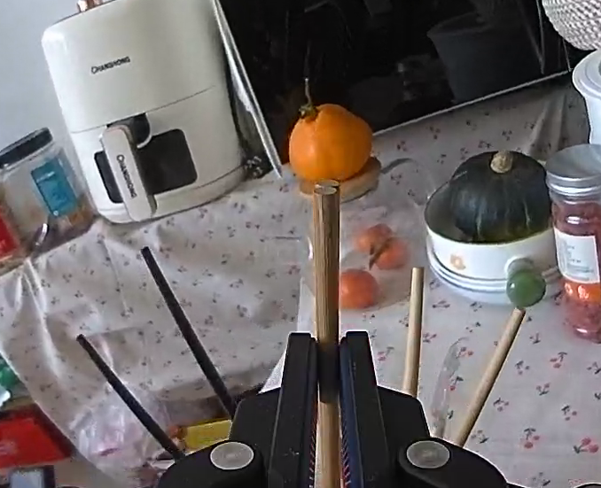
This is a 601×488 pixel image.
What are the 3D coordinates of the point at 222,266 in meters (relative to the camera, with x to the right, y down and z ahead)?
(-0.102, 0.029, 0.709)

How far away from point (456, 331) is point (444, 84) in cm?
29.6

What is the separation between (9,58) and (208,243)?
527mm

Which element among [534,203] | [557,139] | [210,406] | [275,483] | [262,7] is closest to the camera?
[275,483]

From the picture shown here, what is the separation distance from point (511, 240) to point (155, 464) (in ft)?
2.074

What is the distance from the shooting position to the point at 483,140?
0.664 metres

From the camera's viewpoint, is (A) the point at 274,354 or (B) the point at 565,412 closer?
(B) the point at 565,412

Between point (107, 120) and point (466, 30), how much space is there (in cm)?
44.6

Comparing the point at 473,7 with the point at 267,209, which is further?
the point at 267,209

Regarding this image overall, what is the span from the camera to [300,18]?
548 millimetres

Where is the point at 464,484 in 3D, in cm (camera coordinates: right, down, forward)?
(2.2, 3.4, 6.8)

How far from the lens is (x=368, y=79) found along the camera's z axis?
586mm

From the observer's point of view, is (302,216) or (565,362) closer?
(565,362)

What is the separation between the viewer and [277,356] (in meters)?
0.724

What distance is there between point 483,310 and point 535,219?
9.5 cm

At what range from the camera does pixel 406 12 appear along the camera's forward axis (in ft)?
1.812

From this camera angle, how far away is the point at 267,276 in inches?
28.16

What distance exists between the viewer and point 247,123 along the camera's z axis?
715mm

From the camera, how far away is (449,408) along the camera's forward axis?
0.390m

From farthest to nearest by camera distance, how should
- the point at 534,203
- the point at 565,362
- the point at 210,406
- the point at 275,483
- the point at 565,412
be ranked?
the point at 210,406 > the point at 534,203 > the point at 565,362 > the point at 565,412 > the point at 275,483

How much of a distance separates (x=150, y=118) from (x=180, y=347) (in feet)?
1.032

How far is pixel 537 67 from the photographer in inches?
22.97

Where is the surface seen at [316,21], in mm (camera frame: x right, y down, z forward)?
(16, -237, 551)
